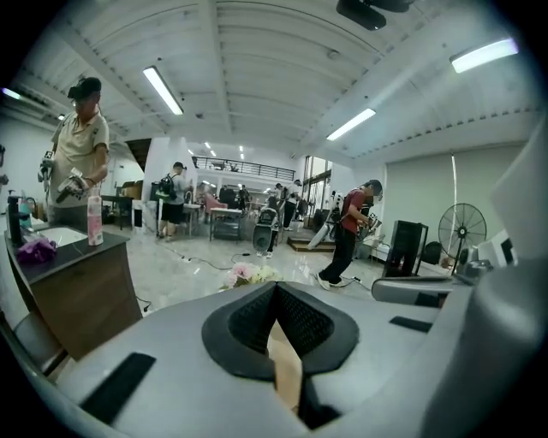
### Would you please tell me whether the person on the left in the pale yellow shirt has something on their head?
Yes, that person has something dark on their head.

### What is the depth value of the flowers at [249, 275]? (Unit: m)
0.41 m from the camera.

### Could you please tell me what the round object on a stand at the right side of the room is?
A large standing fan

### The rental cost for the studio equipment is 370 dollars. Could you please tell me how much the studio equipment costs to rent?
The studio equipment costs 370 dollars to rent.

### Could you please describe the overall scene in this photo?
This is a wide-angle view of a large, bright indoor space with a white ceiling, long strip lights and a shiny pale floor. Several people are standing around the room, some of them holding or wearing equipment. Parts of a grey and black device fill the foreground.

